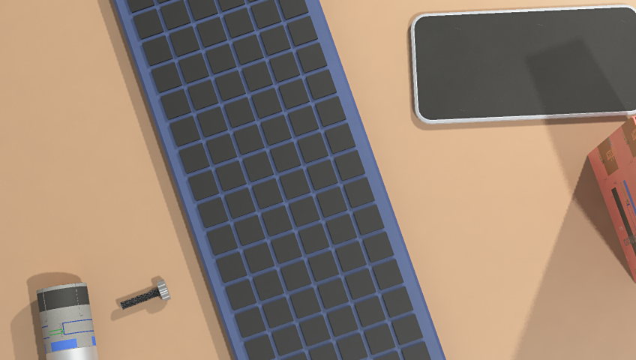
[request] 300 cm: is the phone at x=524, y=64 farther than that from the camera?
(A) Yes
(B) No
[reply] B
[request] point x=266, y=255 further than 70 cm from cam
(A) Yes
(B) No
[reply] A
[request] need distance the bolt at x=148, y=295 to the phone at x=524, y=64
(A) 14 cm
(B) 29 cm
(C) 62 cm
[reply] B
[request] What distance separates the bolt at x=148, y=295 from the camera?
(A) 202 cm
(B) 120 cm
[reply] B
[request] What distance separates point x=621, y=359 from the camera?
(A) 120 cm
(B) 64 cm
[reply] A
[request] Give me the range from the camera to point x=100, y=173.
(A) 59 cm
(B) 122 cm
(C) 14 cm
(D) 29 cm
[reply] B
